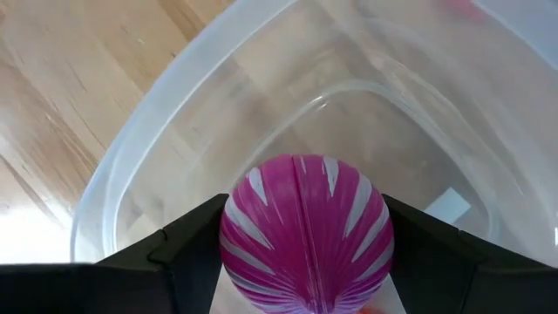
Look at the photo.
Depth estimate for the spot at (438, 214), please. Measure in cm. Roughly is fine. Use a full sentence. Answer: In camera coordinates, the spot at (438, 214) has a depth of 12 centimetres.
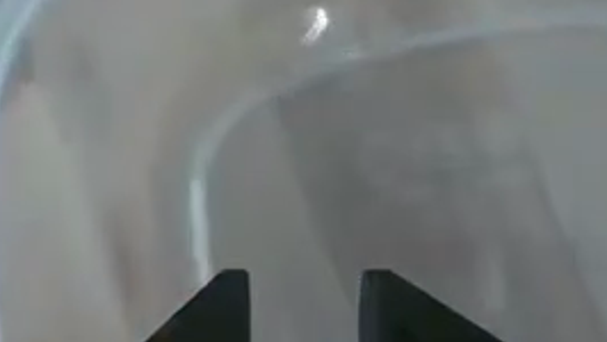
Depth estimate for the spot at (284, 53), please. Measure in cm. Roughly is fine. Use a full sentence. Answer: In camera coordinates, the spot at (284, 53) has a depth of 15 centimetres.
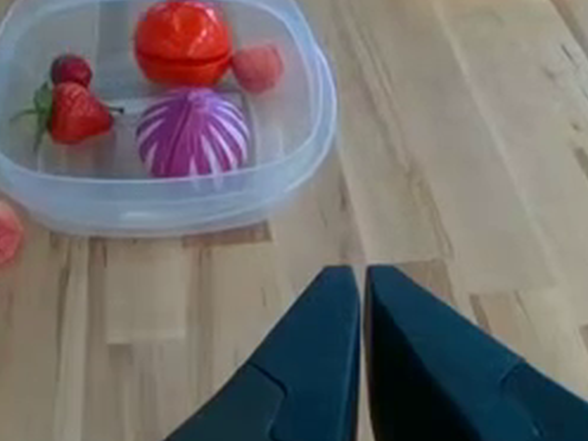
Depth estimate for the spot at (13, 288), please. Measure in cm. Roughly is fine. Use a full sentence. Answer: In camera coordinates, the spot at (13, 288) has a depth of 35 centimetres.
